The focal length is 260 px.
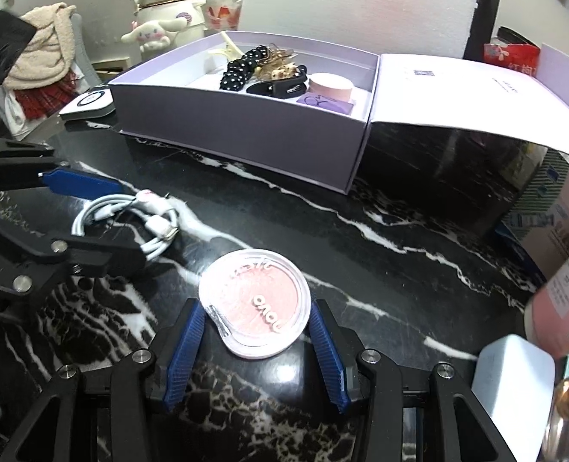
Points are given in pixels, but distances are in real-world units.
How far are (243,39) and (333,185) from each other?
0.934ft

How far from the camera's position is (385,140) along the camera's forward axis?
0.769 feet

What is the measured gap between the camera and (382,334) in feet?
0.407

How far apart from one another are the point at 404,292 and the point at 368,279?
0.024m

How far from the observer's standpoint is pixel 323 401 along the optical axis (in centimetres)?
10.2

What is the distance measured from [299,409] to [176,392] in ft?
0.193

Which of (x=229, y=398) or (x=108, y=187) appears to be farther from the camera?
(x=108, y=187)

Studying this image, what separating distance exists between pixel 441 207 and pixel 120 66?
1111 millimetres

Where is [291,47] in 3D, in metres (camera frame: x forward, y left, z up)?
(0.295, -0.016, 0.248)

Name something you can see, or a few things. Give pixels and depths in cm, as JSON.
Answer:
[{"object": "pink compact", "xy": [258, 307], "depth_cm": 11.8}]

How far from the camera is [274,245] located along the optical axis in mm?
152

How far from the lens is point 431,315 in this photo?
0.132 meters

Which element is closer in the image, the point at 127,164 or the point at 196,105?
the point at 196,105

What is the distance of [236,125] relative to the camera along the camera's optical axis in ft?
0.554

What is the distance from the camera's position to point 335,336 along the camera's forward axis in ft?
0.298

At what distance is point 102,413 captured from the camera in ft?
0.269

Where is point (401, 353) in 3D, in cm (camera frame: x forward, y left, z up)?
(11.8, -6.3, -6.3)

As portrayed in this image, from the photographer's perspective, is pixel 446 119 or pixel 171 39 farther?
pixel 171 39
